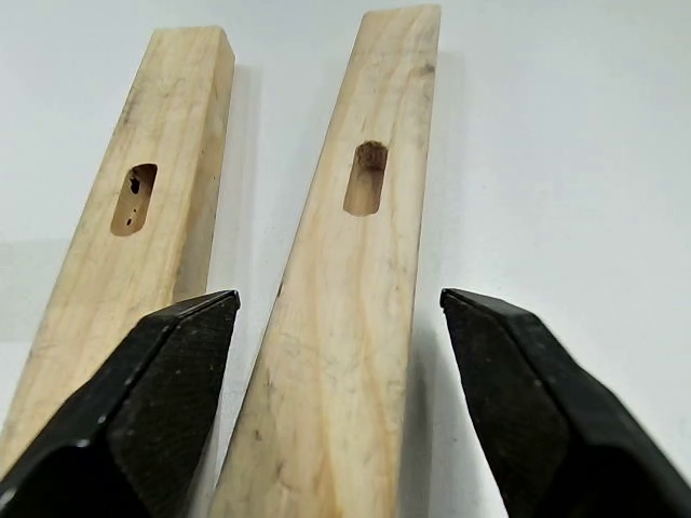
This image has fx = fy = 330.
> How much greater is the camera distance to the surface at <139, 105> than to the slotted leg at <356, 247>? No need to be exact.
4 cm
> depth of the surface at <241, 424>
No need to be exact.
8 cm
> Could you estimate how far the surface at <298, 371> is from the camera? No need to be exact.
8 cm
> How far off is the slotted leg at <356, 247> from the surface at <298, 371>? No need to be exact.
4 cm
